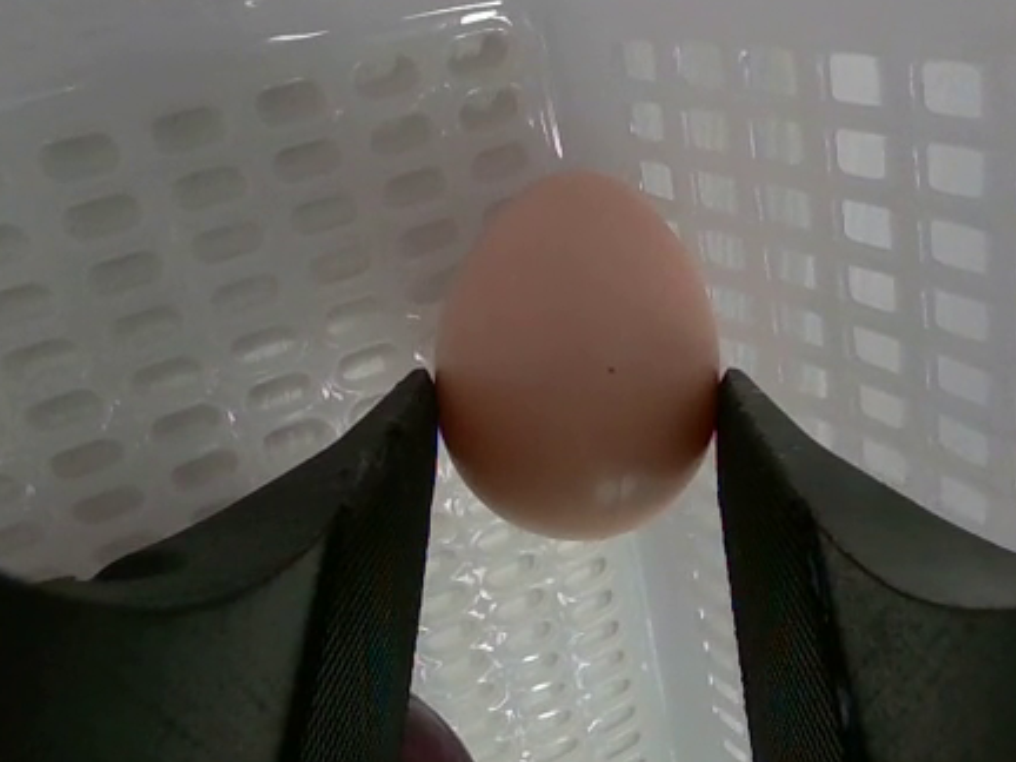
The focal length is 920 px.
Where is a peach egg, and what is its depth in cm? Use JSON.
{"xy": [577, 353], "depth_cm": 12.9}
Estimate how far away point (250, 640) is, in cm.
6.1
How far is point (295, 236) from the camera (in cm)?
14.8
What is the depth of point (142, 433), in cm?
14.9
